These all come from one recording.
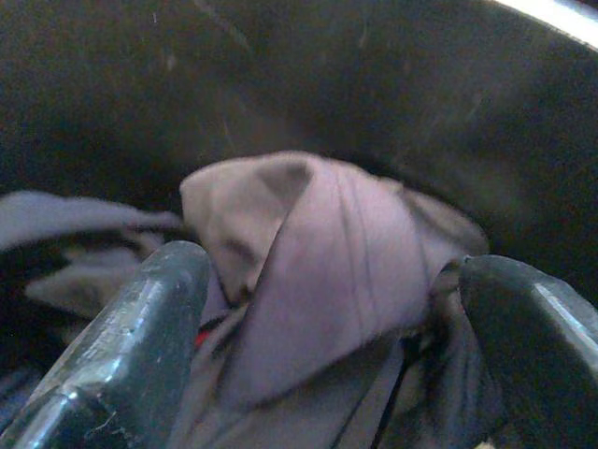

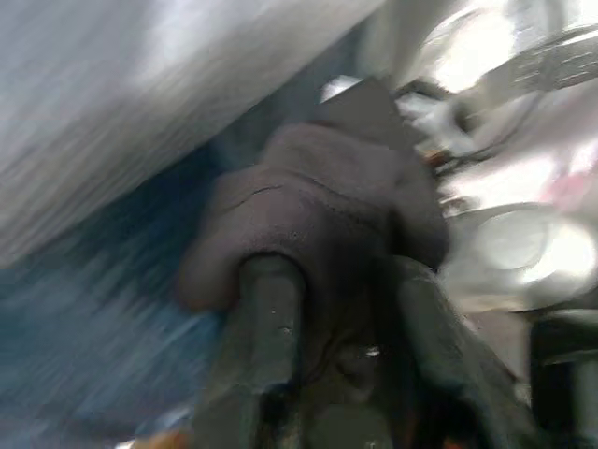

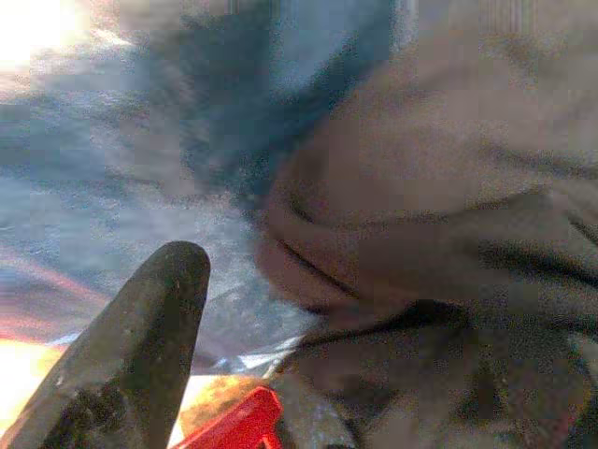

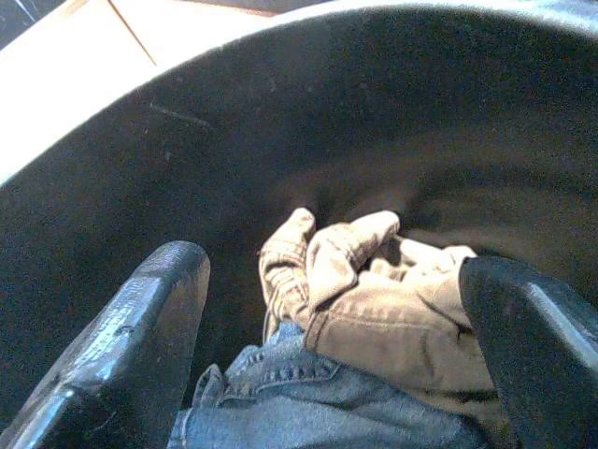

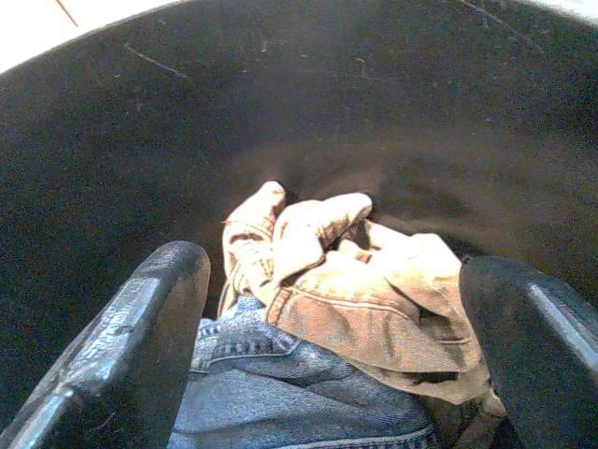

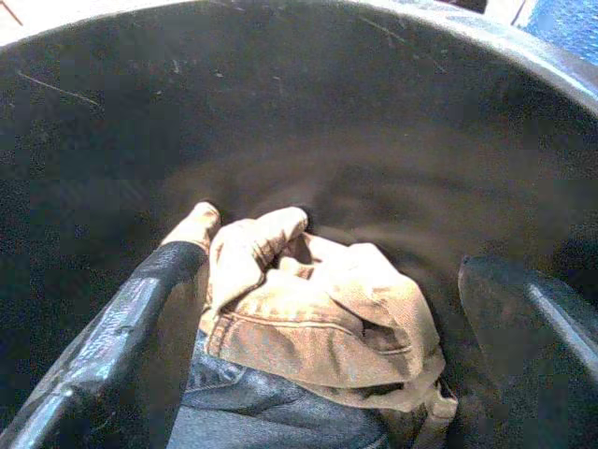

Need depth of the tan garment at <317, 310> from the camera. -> 20.3 centimetres
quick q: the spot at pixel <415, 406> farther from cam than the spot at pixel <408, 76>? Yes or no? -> Yes
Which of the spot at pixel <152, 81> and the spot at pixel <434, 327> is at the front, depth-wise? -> The spot at pixel <152, 81>
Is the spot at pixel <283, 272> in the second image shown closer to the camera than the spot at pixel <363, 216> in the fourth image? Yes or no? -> Yes
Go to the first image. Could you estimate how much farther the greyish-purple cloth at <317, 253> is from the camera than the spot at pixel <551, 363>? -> 4.6 centimetres
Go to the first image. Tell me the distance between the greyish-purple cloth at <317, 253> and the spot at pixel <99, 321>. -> 6.1 centimetres
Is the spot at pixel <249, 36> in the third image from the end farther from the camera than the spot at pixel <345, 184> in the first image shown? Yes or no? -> Yes
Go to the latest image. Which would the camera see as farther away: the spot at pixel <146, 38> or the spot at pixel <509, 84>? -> The spot at pixel <146, 38>
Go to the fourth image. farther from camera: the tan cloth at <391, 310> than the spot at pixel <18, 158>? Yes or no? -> Yes
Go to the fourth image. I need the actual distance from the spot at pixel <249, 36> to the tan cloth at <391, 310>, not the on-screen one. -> 14.1 centimetres
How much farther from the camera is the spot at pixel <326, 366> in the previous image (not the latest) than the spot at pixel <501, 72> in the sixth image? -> 10.0 centimetres
